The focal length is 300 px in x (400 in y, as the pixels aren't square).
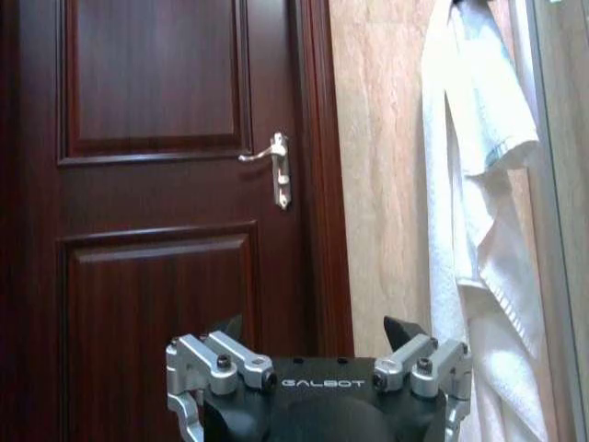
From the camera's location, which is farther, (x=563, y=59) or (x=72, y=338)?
(x=563, y=59)

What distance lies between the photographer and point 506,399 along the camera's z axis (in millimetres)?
601

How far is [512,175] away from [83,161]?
995 mm

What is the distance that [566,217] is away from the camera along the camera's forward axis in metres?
0.67

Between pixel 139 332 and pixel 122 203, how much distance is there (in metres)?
0.22

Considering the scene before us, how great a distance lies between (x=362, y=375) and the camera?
0.14 m

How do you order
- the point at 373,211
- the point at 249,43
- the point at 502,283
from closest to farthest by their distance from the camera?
the point at 502,283 < the point at 373,211 < the point at 249,43

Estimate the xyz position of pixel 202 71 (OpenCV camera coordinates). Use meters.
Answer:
(-0.233, -0.284, 0.731)

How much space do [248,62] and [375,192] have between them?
39.8cm

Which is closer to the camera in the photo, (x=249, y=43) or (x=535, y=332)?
(x=535, y=332)

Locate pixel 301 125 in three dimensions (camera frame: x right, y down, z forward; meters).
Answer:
(0.006, -0.181, 0.716)

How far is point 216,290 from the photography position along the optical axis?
0.69m

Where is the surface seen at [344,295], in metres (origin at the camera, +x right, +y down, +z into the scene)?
(0.096, 0.106, 0.633)

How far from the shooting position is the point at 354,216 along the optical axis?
665 millimetres

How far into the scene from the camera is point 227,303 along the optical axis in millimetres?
693

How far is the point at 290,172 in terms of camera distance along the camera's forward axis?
74.2 centimetres

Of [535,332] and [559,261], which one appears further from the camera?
[559,261]

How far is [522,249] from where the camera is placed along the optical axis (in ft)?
1.91

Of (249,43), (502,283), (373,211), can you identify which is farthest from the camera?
(249,43)

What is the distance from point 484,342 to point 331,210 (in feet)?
1.23

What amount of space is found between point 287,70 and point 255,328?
484 millimetres

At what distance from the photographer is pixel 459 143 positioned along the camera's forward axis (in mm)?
582

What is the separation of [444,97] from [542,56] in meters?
0.31
